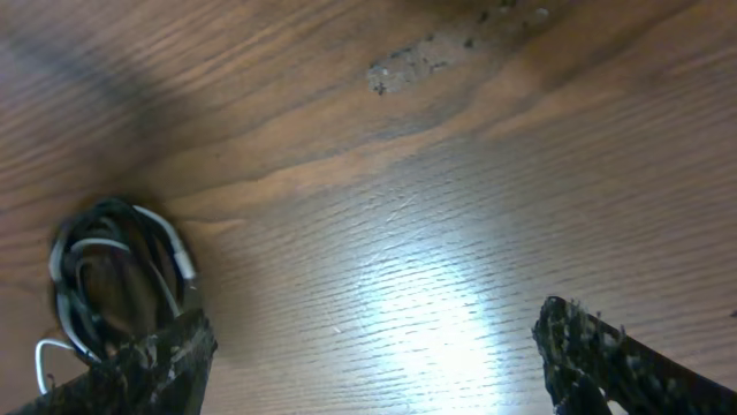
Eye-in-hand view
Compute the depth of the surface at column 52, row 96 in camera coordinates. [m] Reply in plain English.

Along the camera's viewing axis, the surface at column 52, row 96 is 0.227 m out.

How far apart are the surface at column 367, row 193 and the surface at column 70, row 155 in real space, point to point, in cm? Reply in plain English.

A straight line from the surface at column 367, row 193 to the surface at column 70, row 155 would be 19.5 cm long.

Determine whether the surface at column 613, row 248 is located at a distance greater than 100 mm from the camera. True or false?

True

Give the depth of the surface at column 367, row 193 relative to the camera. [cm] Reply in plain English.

In this image, the depth of the surface at column 367, row 193 is roughly 19.7 cm.

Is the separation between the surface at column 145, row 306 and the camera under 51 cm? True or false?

True

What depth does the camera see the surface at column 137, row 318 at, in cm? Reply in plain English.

Measured from the camera, the surface at column 137, row 318 is 25.4 cm away.

